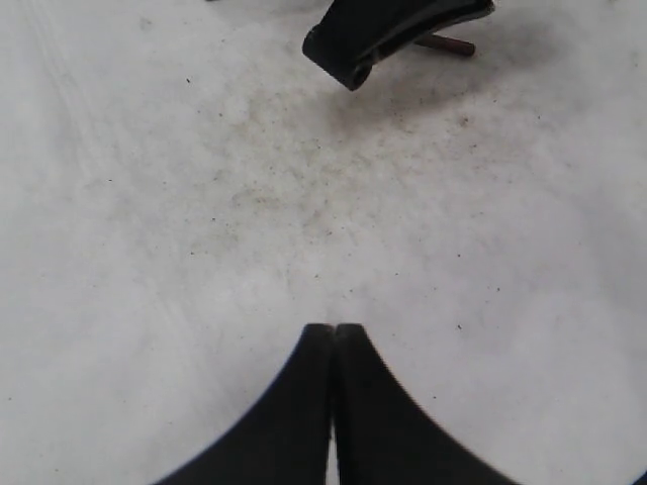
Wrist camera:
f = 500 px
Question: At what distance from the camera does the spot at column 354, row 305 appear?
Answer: About 0.295 metres.

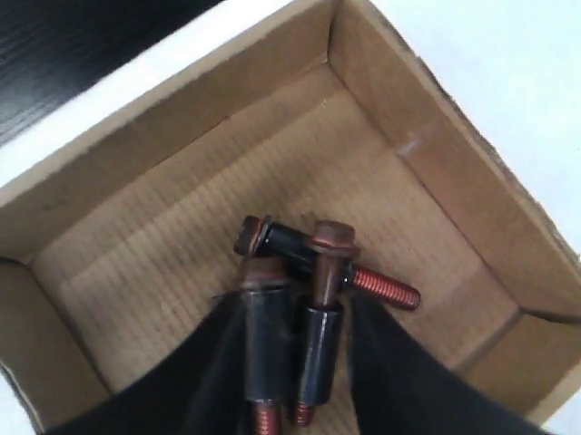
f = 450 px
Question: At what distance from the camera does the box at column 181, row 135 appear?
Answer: About 0.177 metres.

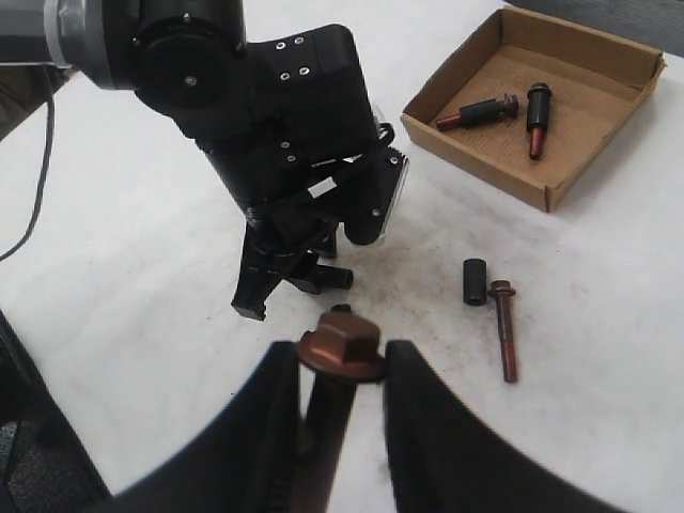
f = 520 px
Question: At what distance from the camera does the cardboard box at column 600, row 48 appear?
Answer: About 0.457 metres.

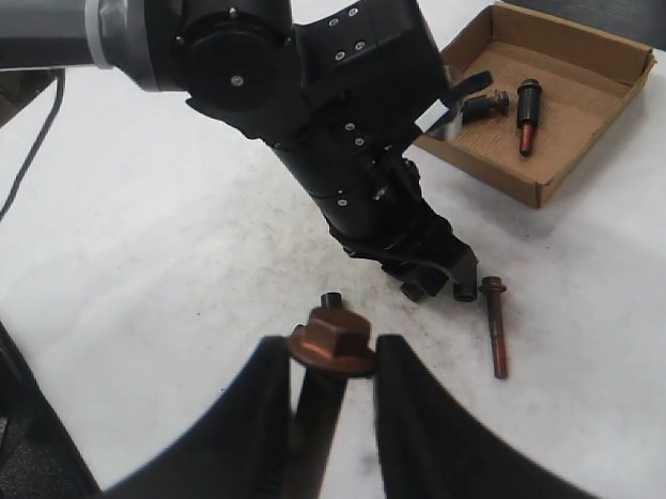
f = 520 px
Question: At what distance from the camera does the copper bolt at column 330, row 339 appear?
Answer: About 0.111 metres.

